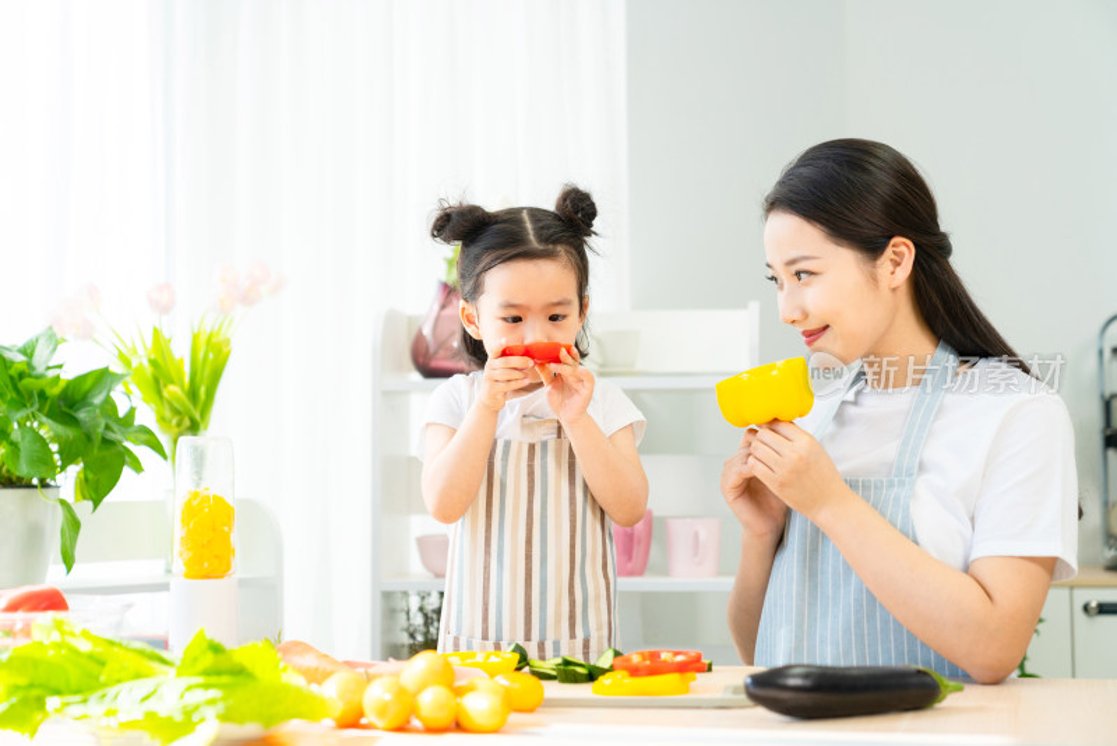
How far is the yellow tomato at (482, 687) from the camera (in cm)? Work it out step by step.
Opposite edges: (454, 685), (508, 693)
Real size ≈ 4.1 cm
Size in pixels = √((508 - 454)² + (693 - 685)²) = 55 px
Focal length ≈ 1080 px
Distance = focal length × real size / size in pixels = 1080 × 4.1 / 55 = 80.5 cm
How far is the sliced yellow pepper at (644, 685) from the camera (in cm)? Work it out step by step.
Opposite edges: (592, 683), (690, 683)
Real size ≈ 8.3 cm
Size in pixels = 690 - 592 = 98 px
Distance = focal length × real size / size in pixels = 1080 × 8.3 / 98 = 91.5 cm
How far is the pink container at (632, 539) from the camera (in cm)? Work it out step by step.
Opposite edges: (645, 513), (645, 572)
Real size ≈ 13.5 cm
Size in pixels = 572 - 513 = 59 px
Distance = focal length × real size / size in pixels = 1080 × 13.5 / 59 = 247.1 cm
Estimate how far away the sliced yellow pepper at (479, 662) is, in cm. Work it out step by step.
Opposite edges: (440, 654), (519, 654)
Real size ≈ 7.2 cm
Size in pixels = 519 - 440 = 79 px
Distance = focal length × real size / size in pixels = 1080 × 7.2 / 79 = 98.4 cm
